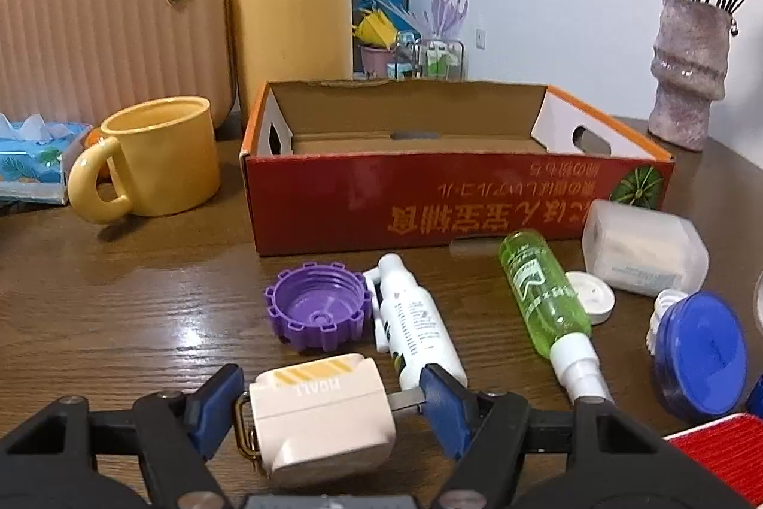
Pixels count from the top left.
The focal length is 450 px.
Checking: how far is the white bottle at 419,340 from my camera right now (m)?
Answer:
about 0.191 m
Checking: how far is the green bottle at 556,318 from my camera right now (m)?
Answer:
about 0.200 m
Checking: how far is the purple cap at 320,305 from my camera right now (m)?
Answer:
about 0.238 m
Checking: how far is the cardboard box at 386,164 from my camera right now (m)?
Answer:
about 0.257 m
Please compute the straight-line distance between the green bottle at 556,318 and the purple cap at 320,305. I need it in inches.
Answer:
about 4.8 in
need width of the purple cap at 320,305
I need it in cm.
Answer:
about 5.2 cm
